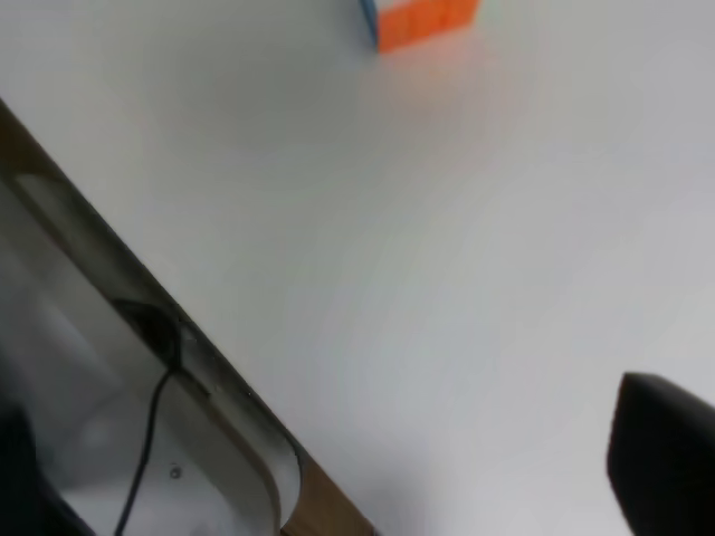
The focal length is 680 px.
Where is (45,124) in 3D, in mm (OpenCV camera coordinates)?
(-161, -80, 349)

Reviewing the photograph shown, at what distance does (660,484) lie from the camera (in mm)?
102

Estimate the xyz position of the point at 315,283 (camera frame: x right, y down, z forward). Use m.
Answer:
(-0.024, 0.000, 0.334)

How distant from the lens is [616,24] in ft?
1.095

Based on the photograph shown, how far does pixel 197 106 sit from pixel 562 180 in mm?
183

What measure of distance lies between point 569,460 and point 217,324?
17.9 cm

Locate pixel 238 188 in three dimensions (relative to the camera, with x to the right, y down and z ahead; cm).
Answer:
(-6.2, -4.7, 34.0)

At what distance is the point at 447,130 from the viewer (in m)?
0.334

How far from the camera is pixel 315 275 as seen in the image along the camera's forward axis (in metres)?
0.335

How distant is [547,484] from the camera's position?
12.62 inches

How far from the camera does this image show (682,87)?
33.0 centimetres

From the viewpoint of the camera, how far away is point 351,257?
33.4 cm

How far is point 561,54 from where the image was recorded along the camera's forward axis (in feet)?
1.096

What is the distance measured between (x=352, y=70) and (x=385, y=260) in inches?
3.75

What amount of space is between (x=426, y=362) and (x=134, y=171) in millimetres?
173

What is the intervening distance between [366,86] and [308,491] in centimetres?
20.0

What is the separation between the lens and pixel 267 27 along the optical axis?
0.344 metres

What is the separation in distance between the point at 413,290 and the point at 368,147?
74 millimetres
